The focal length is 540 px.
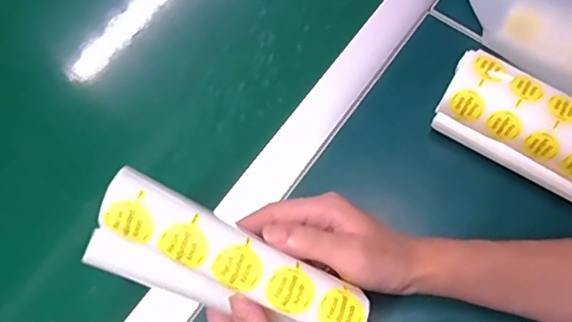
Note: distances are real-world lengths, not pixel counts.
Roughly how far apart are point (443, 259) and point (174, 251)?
17.8 cm

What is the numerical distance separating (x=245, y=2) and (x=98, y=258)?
0.979ft

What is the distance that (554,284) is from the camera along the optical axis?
353mm

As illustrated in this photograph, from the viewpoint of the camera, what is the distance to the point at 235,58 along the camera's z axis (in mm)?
504

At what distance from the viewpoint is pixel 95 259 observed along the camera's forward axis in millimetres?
316

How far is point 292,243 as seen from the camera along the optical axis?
0.33 m

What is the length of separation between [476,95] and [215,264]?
0.774 ft

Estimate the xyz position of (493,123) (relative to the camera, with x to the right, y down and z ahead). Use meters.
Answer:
(0.162, -0.029, 0.406)

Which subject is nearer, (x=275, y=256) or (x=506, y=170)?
(x=275, y=256)

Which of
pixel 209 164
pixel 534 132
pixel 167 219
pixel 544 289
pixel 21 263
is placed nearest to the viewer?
pixel 167 219

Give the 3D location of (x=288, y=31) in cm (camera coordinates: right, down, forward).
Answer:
(0.4, -12.2, 50.9)

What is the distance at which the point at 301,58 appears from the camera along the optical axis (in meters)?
0.49

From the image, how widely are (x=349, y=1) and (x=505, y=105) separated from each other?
18.9cm

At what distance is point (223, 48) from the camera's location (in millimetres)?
508

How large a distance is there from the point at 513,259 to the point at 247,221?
0.18 m

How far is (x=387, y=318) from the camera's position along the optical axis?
401mm

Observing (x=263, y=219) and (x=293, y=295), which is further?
(x=263, y=219)

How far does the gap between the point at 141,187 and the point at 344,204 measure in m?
0.13

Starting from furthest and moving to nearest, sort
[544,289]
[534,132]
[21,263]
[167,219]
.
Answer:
[21,263] → [534,132] → [544,289] → [167,219]

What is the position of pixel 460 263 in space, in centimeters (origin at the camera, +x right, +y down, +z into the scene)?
(12.0, 7.0, 35.8)

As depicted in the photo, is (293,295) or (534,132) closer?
(293,295)

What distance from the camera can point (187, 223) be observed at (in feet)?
0.99

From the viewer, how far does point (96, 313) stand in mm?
432
